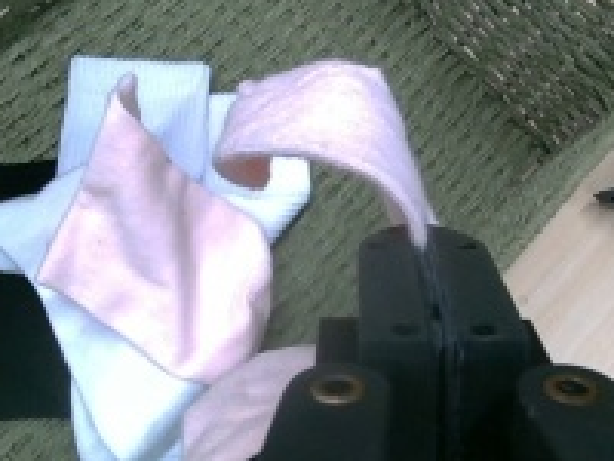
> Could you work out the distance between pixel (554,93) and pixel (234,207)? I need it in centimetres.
18.0
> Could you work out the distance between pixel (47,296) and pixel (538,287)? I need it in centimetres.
26.1
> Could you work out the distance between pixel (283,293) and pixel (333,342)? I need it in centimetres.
25.8
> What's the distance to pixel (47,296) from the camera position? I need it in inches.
12.1
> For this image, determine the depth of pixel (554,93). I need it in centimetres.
34.9
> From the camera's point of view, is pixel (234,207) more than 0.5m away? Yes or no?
no
